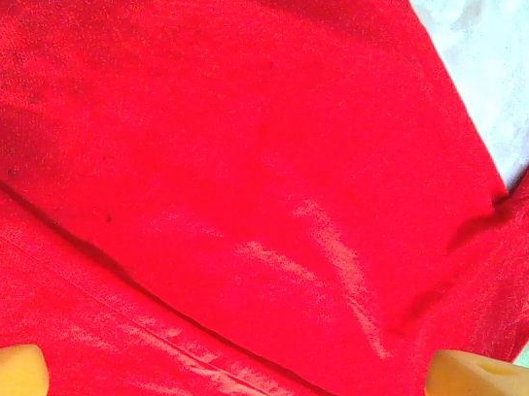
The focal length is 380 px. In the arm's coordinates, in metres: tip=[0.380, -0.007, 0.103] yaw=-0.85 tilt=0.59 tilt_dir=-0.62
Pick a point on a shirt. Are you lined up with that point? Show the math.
Shirt: pixel (220, 186)
Going straight down, the gripper lands at: (125, 252)
Error right in the image ≈ 0.046 m
Error up in the image ≈ 0.024 m
Image right, in the arm's axes = (cos(yaw), sin(yaw)) = (cos(-0.85), sin(-0.85)) = (0.660, -0.751)
Image up, in the arm's axes = (-sin(yaw), cos(yaw)) = (0.751, 0.660)
Move = error right × image right + error up × image up = 0.046 × (0.660, -0.751) + 0.024 × (0.751, 0.660) = (0.048, -0.019) m
Target = tip + move = (0.380, -0.007) + (0.048, -0.019) = (0.428, -0.026) m
Distance to move = √(0.048² + (-0.019)²) = 0.052 m
Lined up (within 0.02 m)? 0.052 ≥ 0.02, so no
